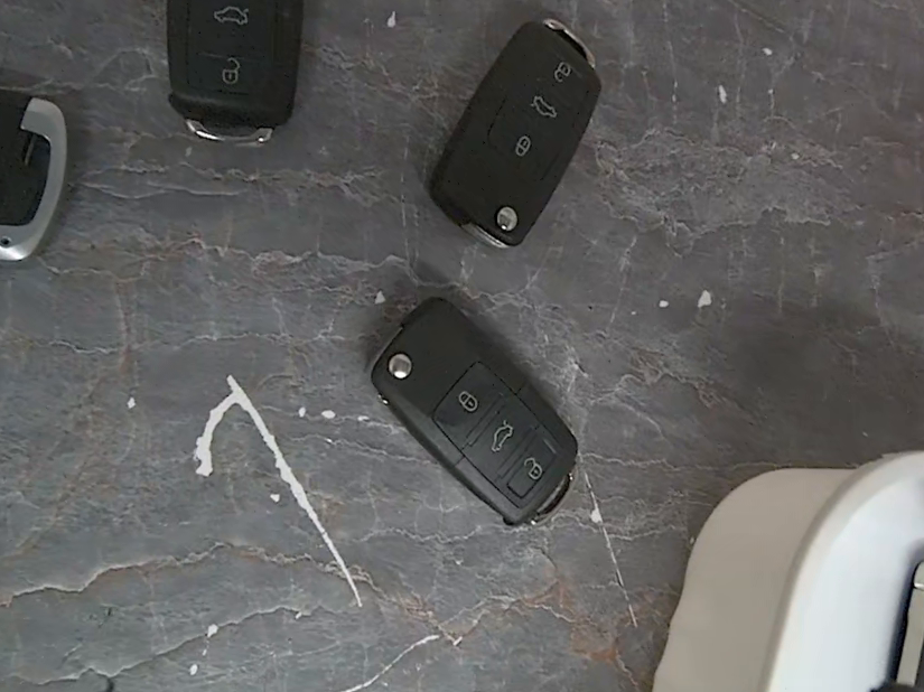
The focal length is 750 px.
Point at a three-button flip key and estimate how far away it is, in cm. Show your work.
Position in the image: (518, 134)
Edges: (468, 229), (571, 32)
Apparent size = √((571 - 468)² + (229 - 32)²) = 222 px
True size ≈ 6.8 cm
Distance from the camera = focal length × true size / apparent size = 750 × 6.8 / 222 = 23.0 cm
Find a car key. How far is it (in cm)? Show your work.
Position in the image: (450, 382)
Edges: (397, 332), (561, 496)
Apparent size = √((561 - 397)² + (496 - 332)²) = 232 px
True size ≈ 6.6 cm
Distance from the camera = focal length × true size / apparent size = 750 × 6.6 / 232 = 21.3 cm
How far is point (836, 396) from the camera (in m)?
0.273
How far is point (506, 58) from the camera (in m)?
0.224
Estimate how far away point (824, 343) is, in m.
0.273
